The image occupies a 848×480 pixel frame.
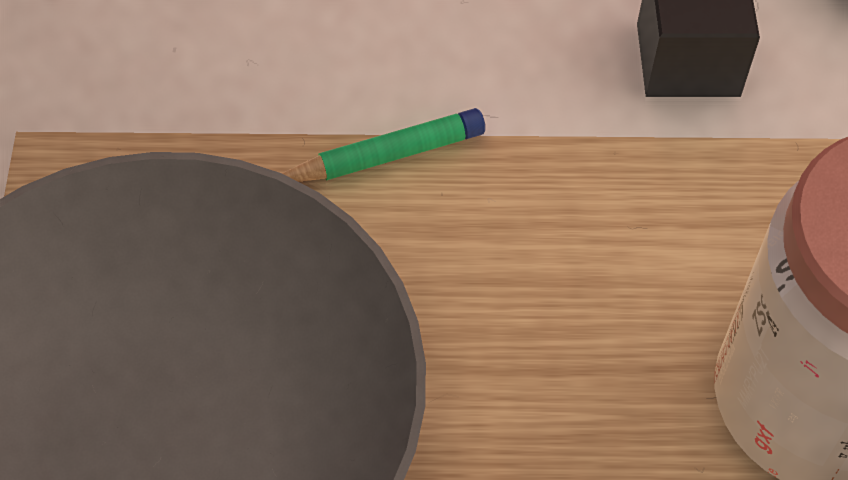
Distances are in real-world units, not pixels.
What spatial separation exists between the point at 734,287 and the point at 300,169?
0.17 m

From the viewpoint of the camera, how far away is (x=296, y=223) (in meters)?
0.51

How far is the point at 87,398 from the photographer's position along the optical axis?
1.643 ft

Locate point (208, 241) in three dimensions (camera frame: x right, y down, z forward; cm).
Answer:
(-7.7, 0.1, 52.1)

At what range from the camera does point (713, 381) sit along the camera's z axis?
513mm

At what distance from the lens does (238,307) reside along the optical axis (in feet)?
1.70

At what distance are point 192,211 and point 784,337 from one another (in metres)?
0.21

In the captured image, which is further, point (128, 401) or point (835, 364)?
point (128, 401)

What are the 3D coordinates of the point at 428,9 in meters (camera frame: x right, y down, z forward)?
(0.002, -0.096, 0.605)

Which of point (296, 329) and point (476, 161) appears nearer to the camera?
point (296, 329)

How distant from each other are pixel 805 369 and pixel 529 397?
0.359 ft

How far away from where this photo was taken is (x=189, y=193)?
517mm

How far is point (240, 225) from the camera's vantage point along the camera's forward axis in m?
0.52

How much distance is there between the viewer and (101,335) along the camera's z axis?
51.4cm

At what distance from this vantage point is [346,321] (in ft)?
1.64

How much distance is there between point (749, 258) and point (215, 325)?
0.20 metres

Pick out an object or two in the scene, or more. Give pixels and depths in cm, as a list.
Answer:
- pen (391, 146): 55.4 cm
